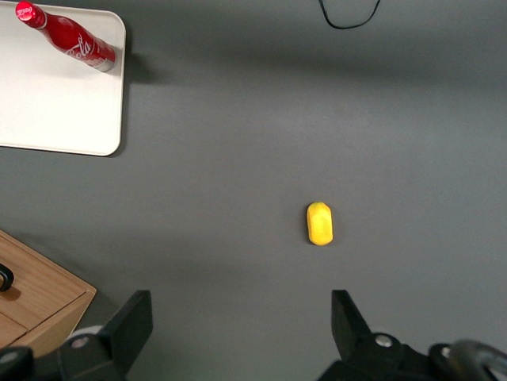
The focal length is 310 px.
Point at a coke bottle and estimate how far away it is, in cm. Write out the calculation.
Location: (64, 33)
Edges: (57, 49), (73, 21)
Size in pixels = √((73 − 57)² + (49 − 21)²) = 32 px
Real size ≈ 4.9 cm
Distance from the camera = focal length × real size / size in pixels = 310 × 4.9 / 32 = 47.5 cm
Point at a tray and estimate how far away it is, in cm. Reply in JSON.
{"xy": [60, 106], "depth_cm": 58.7}
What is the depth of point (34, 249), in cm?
62.1
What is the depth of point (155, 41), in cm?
57.0
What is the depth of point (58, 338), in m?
0.550
